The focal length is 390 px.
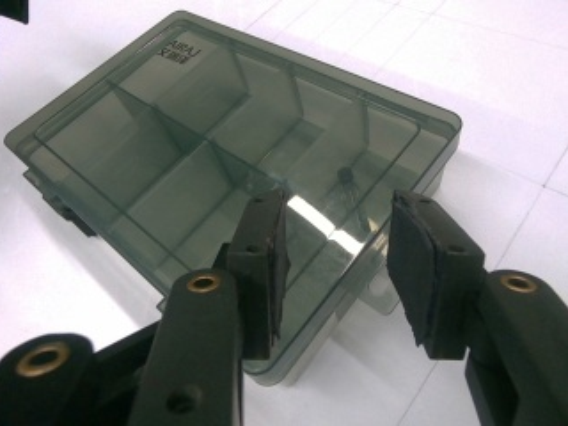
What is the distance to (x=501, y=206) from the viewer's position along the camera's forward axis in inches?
7.21

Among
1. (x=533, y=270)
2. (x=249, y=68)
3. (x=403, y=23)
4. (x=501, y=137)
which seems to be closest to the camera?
(x=533, y=270)

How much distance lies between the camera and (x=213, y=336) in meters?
0.060

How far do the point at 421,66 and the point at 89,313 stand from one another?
0.243 meters

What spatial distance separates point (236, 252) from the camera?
7.6cm

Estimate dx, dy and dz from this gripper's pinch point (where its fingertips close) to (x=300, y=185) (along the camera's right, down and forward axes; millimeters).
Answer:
(-8, -19, 70)

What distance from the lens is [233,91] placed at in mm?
234

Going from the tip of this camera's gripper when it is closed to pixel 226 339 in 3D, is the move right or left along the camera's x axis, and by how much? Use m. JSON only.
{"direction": "left", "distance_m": 0.025}

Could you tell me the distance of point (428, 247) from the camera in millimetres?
80

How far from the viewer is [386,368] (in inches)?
6.23

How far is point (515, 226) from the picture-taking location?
176 mm

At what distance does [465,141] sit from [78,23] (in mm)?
357

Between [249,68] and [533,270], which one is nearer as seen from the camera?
[533,270]

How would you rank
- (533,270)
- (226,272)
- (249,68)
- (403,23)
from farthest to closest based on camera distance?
(403,23) > (249,68) > (533,270) > (226,272)

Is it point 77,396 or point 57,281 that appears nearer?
point 77,396

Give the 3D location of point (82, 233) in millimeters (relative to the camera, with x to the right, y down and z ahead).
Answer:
(-118, 12, 233)

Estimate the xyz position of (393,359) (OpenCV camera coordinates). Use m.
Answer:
(0.046, 0.062, 0.159)

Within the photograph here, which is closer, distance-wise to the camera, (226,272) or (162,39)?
(226,272)

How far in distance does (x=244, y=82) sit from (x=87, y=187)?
10.7cm

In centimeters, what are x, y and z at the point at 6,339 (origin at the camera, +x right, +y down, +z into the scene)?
(-14.2, 6.5, 20.6)

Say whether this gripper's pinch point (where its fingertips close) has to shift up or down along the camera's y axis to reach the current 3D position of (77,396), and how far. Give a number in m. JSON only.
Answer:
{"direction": "down", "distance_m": 0.019}

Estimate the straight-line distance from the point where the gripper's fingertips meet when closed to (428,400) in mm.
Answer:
88

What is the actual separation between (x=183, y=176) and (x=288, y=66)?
0.082 meters

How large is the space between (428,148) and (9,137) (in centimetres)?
21.5

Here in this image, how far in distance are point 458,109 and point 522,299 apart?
18.5cm

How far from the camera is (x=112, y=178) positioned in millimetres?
213

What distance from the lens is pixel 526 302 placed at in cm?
6.3
